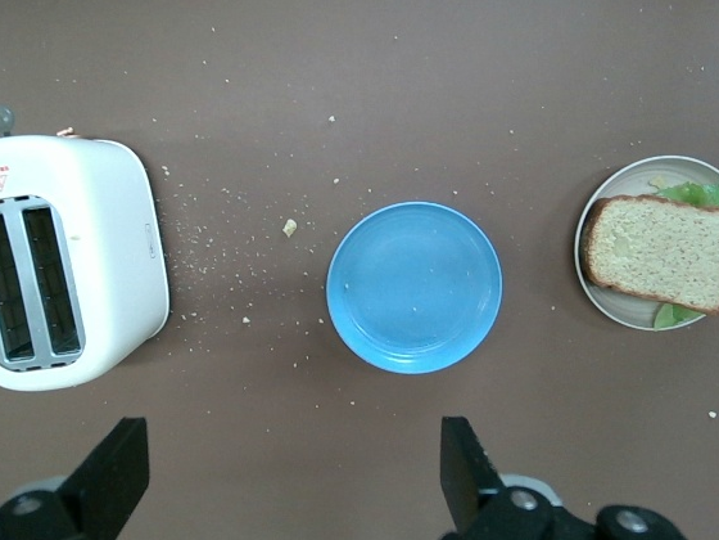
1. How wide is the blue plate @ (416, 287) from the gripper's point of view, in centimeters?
20.0 cm wide.
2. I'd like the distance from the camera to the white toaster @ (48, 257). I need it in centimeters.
About 43.8 cm.
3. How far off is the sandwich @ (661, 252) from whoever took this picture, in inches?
That's 20.6 in.
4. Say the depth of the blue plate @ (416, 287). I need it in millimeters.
The depth is 579 mm.
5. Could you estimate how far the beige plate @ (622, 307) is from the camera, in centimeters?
The beige plate @ (622, 307) sits about 57.7 cm away.
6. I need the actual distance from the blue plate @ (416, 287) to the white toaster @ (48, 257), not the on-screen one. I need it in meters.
Straight line: 0.381 m.
